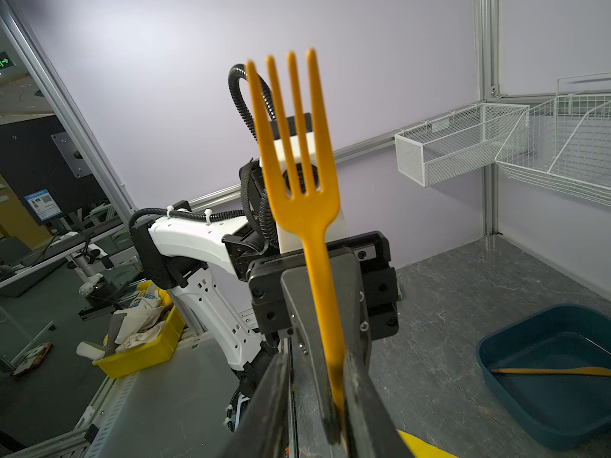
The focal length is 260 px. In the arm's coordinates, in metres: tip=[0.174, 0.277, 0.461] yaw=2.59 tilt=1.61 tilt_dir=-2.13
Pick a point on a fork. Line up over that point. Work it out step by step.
Fork: pixel (317, 258)
Where the gripper would land: below the picture
Offset right in the picture ≈ 0.012 m
Offset up in the picture ≈ 0.013 m
Picture right, in the arm's axes = (cos(yaw), sin(yaw)) = (cos(2.59), sin(2.59)) = (-0.852, 0.524)
Picture up, in the arm's axes = (-sin(yaw), cos(yaw)) = (-0.524, -0.852)
Move = offset right × picture right + offset up × picture up = 0.012 × (-0.852, 0.524) + 0.013 × (-0.524, -0.852) = (-0.017, -0.005) m
Target = tip + move = (0.174, 0.277) + (-0.017, -0.005) = (0.157, 0.272) m
Distance to move = √((-0.017)² + (-0.005)²) = 0.018 m
Already lined up (within 0.02 m)? 0.018 < 0.02, so yes
